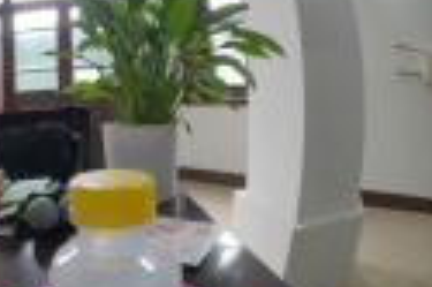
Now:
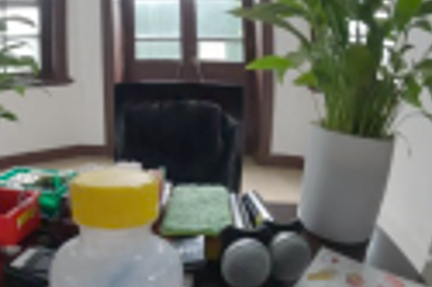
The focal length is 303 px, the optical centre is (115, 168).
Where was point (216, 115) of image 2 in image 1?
[61, 133]
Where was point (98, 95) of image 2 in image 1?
out of view
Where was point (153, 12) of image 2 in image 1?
[33, 44]
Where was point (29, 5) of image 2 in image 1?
out of view
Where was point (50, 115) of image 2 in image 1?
out of view
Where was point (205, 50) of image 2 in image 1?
[81, 77]
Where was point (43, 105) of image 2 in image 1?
out of view
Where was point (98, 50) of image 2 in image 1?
out of view
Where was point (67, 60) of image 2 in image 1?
out of view
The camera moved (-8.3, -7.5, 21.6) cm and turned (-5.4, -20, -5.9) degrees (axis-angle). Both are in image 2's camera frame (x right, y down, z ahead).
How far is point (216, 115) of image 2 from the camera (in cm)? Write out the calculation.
Match in image 1: (61, 133)
Lens distortion: too large to triangulate
Depth by eye ≈ 77.9 cm
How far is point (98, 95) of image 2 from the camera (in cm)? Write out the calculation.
Match in image 1: out of view, so can't triangulate
Depth by eye ≈ 330.0 cm
